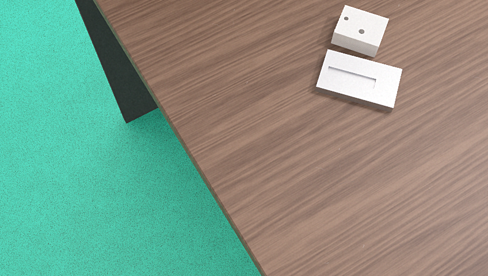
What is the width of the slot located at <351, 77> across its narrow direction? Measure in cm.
Roughly 1.8 cm.
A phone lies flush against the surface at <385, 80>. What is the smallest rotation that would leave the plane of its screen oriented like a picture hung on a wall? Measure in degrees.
Roughly 90°.
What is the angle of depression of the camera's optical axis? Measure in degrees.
Roughly 64°.
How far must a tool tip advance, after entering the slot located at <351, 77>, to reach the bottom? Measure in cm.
Roughly 0.4 cm.
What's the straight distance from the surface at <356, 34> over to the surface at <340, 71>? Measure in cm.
Roughly 6.1 cm.
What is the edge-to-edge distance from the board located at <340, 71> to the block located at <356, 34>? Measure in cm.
Roughly 1.7 cm.
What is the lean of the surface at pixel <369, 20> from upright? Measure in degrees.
Roughly 90°.
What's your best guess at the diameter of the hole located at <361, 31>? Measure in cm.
Roughly 0.9 cm.
